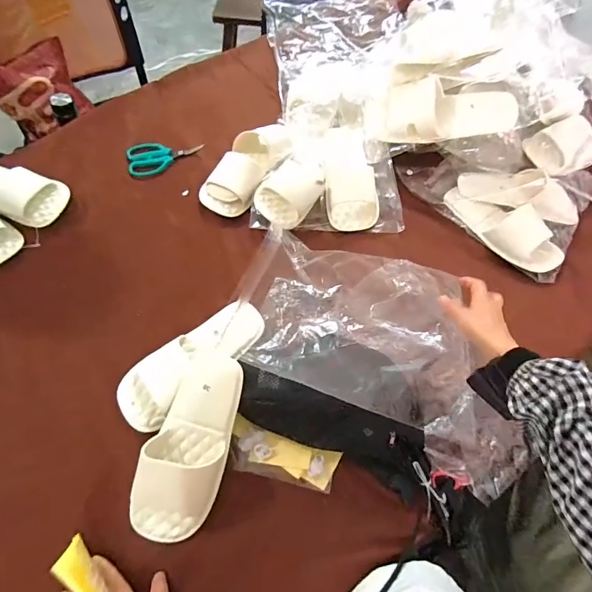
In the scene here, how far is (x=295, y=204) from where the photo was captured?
0.718m

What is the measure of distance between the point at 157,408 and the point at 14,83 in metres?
1.066

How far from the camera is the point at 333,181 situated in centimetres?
76.4

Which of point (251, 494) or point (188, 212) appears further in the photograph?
point (188, 212)

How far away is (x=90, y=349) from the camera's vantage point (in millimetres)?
663

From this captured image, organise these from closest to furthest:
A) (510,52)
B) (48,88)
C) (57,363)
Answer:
(57,363)
(510,52)
(48,88)

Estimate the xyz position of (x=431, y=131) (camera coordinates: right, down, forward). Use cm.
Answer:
(25.5, -31.0, 74.4)

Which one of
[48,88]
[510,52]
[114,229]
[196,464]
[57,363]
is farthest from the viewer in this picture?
[48,88]

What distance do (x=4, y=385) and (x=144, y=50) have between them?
2.086m

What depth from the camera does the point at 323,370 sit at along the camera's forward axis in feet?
1.726

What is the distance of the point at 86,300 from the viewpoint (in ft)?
2.241

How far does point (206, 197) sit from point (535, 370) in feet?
1.933

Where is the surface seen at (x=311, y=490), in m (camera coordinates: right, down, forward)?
(0.021, 0.261, 0.532)

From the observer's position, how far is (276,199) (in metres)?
0.715

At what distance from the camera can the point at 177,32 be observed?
7.788 ft

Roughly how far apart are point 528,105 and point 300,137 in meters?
0.412

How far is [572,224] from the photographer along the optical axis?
75.2cm

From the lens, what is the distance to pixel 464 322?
0.522m

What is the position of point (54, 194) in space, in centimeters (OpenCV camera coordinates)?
(-43.8, -18.5, 71.5)

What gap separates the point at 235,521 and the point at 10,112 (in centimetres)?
123.7

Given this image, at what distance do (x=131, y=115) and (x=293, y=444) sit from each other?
72.2cm

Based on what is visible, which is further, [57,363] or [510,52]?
[510,52]
